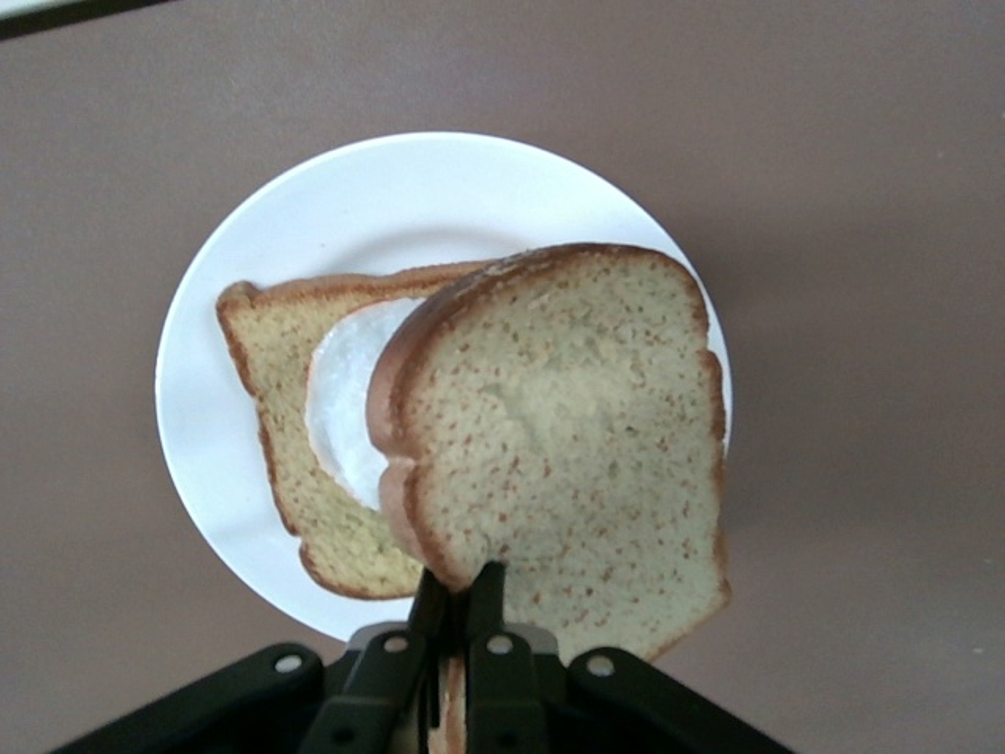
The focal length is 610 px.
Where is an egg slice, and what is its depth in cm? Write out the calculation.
Pixel: (343, 362)
Endpoints: (334, 480), (372, 303)
Apparent size = √((372 - 334)² + (480 - 303)²) = 181 px
Real size ≈ 6.9 cm
Depth = focal length × real size / apparent size = 610 × 6.9 / 181 = 23.3 cm
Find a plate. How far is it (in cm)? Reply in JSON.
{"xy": [385, 204], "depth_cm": 22.0}
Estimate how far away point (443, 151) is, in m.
0.208
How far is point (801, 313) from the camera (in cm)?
26.3
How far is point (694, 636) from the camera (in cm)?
31.7
